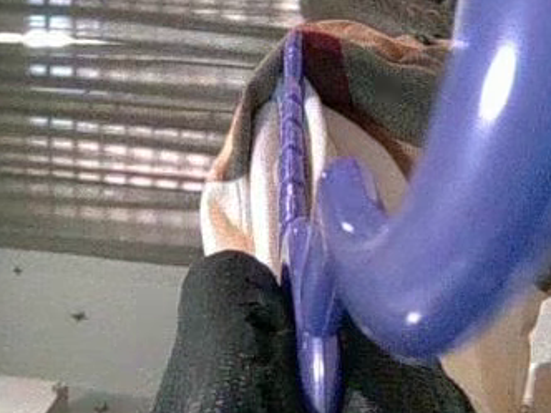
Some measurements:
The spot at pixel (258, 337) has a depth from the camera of 7 cm.
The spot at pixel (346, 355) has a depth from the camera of 7 cm.
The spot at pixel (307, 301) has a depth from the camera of 7 cm.
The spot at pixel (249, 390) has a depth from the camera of 6 cm.
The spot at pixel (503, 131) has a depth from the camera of 5 cm.
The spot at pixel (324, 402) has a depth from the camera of 7 cm.
